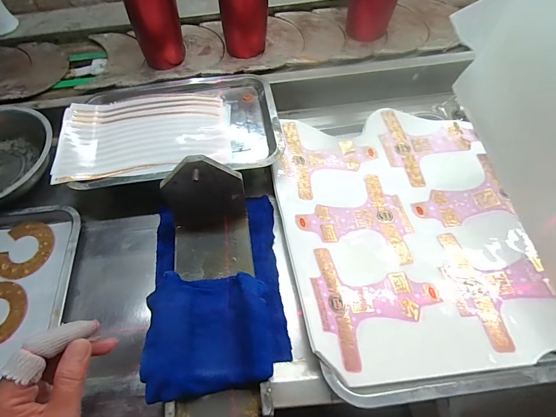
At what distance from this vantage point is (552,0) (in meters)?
0.31

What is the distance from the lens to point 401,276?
423 millimetres

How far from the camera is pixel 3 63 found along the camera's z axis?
2.109ft

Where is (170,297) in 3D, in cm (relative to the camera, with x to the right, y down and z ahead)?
(-12.0, 9.9, 36.0)

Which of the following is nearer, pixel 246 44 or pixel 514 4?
pixel 514 4

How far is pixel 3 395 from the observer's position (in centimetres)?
22.3

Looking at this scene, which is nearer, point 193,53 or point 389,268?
point 389,268

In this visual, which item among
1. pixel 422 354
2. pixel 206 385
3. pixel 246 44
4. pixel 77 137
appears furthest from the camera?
pixel 246 44

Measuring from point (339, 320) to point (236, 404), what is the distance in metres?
0.14

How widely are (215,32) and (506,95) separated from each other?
0.54m

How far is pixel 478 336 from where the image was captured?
0.38 m

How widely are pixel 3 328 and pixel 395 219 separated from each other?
51.7 centimetres

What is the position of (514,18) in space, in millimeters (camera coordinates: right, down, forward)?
(208, -168, 332)

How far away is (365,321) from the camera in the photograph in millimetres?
388

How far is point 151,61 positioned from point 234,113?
23.2cm

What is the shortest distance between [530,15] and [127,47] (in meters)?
0.64

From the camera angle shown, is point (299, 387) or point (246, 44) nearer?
point (299, 387)

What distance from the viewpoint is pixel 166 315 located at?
0.35m

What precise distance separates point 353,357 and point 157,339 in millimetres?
206

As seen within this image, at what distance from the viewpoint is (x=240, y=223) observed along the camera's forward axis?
1.487 feet

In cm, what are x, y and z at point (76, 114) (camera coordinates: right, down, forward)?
(-31.3, -14.6, 49.0)

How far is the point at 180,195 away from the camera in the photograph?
1.336 feet

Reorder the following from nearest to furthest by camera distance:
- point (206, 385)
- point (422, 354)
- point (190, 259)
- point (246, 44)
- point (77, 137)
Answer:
point (206, 385)
point (422, 354)
point (190, 259)
point (77, 137)
point (246, 44)
